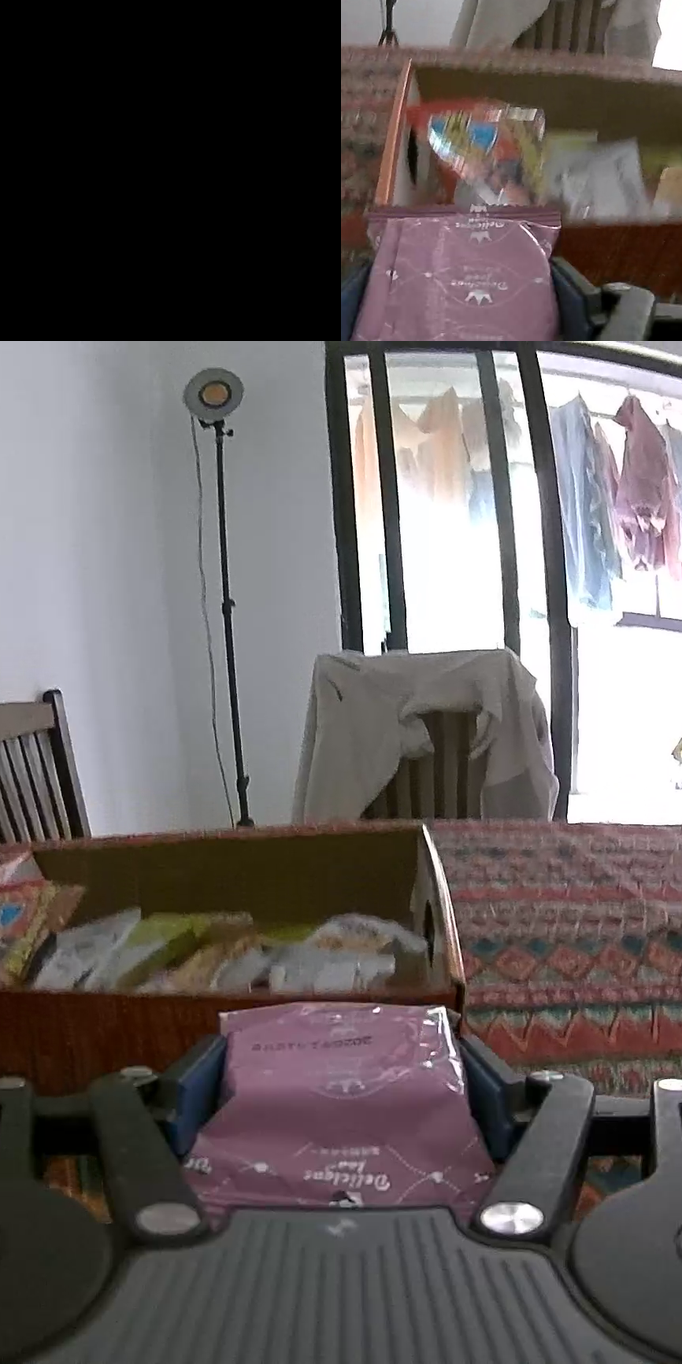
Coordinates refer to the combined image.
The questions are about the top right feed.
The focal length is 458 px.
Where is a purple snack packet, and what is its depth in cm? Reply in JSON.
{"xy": [459, 299], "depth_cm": 12.2}
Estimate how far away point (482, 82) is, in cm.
42.1
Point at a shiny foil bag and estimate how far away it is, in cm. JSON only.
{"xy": [483, 146], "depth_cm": 30.4}
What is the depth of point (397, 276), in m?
0.129
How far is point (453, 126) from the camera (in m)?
0.315
